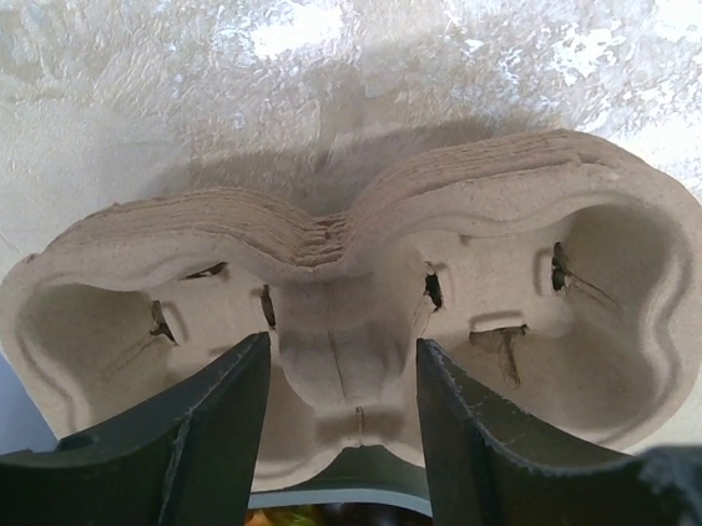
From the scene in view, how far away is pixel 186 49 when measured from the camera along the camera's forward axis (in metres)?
0.184

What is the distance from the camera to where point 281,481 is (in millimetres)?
176

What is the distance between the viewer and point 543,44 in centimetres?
17.5

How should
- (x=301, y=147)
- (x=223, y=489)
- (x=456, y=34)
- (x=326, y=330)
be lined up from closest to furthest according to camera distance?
(x=223, y=489), (x=326, y=330), (x=456, y=34), (x=301, y=147)

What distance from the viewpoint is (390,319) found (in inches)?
5.83

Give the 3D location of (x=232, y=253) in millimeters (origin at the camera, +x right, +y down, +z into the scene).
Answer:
(-32, -3, 134)

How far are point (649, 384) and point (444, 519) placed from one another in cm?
9.5

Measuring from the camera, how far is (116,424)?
0.261ft

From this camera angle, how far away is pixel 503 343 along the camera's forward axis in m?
0.183

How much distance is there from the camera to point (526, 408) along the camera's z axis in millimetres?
165

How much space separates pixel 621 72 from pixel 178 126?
173 millimetres

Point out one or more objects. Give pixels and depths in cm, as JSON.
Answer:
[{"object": "carrier", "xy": [560, 207], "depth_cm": 12.3}]

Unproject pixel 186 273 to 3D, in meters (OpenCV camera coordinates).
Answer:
(-0.048, 0.003, 0.142)

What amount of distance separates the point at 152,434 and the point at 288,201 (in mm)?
146

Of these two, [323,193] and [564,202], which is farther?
[323,193]

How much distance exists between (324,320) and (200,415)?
62 mm

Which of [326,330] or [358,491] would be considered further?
[358,491]

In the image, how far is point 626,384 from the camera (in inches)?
6.10
